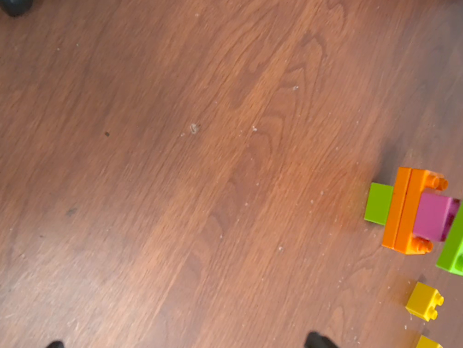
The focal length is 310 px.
**Along whichever side is longest, how long is the pink brick? (in centimetres) Leave out the unit.**
3.3

